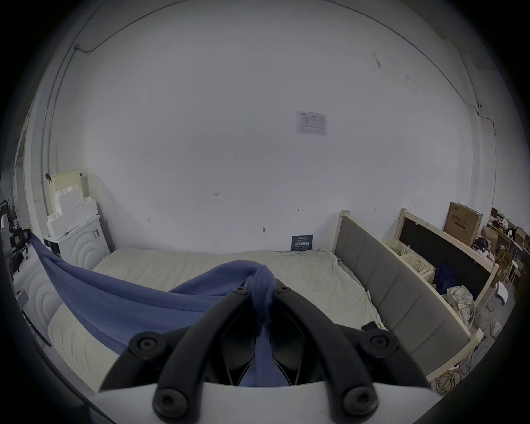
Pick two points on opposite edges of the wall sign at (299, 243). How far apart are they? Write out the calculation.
True size ≈ 17.5 cm
Edge pixels: (291, 243), (312, 243)
Size in pixels = 312 - 291 = 21 px
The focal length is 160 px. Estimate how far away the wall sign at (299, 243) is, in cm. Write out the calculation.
Distance from the camera = focal length * true size / size in pixels = 160 * 17.5 / 21 = 133.3 cm
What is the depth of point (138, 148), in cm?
90.3
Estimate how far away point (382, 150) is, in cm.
102.3
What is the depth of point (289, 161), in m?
1.033
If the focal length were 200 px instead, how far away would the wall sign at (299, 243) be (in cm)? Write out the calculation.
Distance from the camera = focal length * true size / size in pixels = 200 * 17.5 / 21 = 166.7 cm
